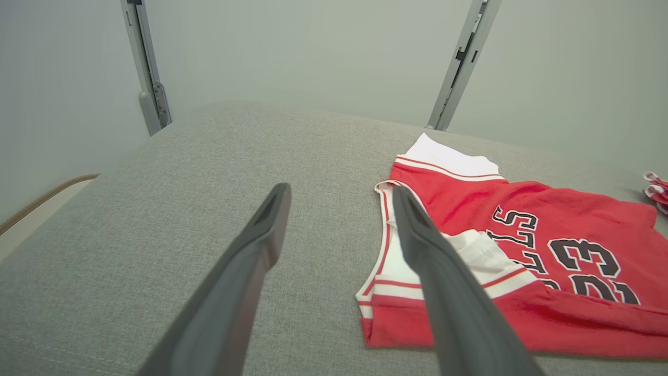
Q: What's the z-distance of the point at <586, 226> from the camera in meters? Round it.
A: ~0.31 metres.
Q: What is the depth value of the point at <433, 69> in meters? Round it.
A: ~0.81 metres.
Q: Please report the distance between the lens and the point at <453, 268>. Measure in meters. Round it.
A: ~0.07 metres.
Q: What depth does the camera see the point at <300, 342> at in meters? Round it.
A: ~0.20 metres.
Q: Which of the point at <312, 344> and the point at <262, 79> is at the greater distance from the camera?
A: The point at <262, 79>.
Q: Checking: how far is the point at <540, 283> from my camera right now in meters? Round it.
A: ~0.23 metres.
